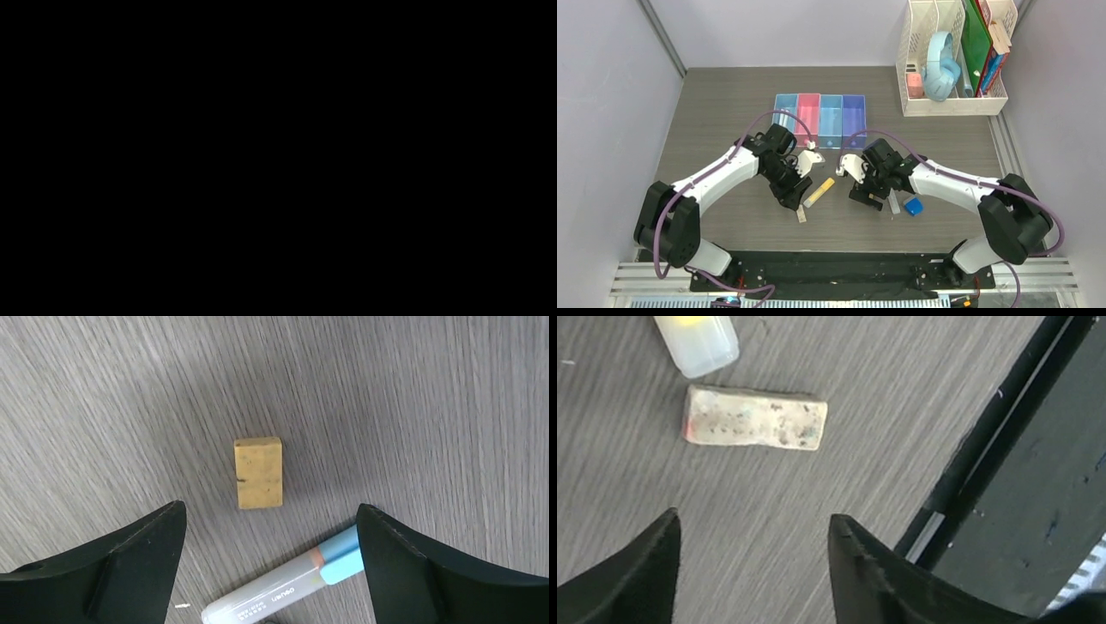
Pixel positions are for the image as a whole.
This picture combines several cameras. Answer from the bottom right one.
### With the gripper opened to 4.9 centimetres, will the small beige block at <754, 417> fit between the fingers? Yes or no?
yes

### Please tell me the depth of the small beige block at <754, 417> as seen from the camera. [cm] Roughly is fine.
I'd estimate 19 centimetres.

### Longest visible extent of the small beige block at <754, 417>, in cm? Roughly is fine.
around 5 centimetres

